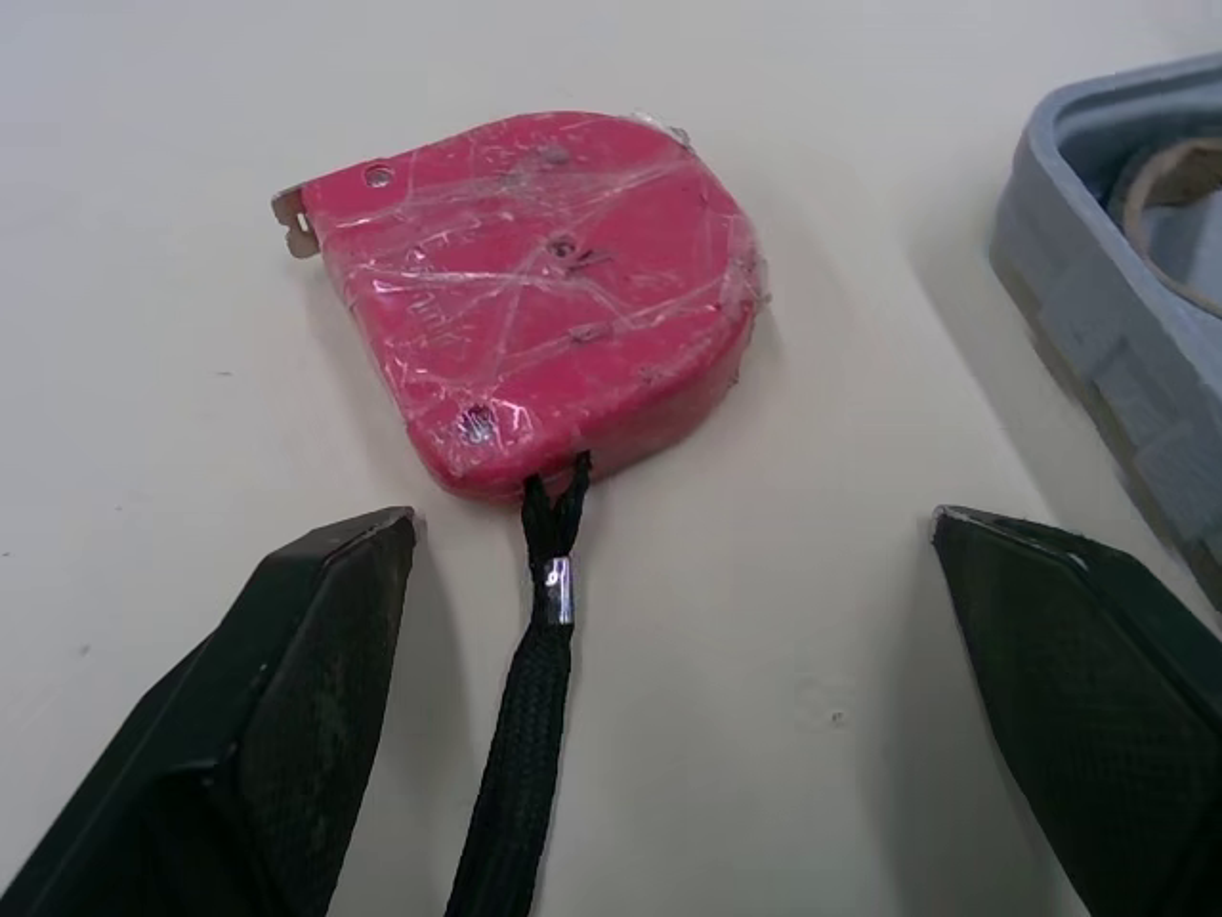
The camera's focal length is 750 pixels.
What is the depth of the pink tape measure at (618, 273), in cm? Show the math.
Physical size ≈ 5.6 cm
Edges: (372, 356), (752, 229)
Apparent size = sqrt((752 - 372)^2 + (356 - 229)^2) = 401 px
Distance from the camera = focal length * physical size / apparent size = 750 * 5.6 / 401 = 10.5 cm
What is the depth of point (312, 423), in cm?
11.0
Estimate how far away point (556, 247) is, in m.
0.105
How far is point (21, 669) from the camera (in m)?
0.094
